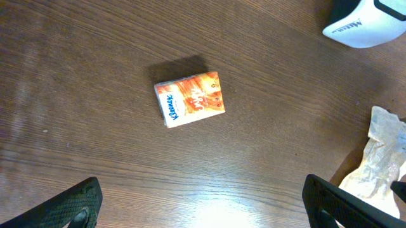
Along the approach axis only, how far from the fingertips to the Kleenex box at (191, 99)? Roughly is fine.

~15 cm

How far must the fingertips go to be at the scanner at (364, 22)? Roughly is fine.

~31 cm

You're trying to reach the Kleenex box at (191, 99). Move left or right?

left

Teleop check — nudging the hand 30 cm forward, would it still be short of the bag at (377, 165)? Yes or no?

no

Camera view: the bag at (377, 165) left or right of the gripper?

right

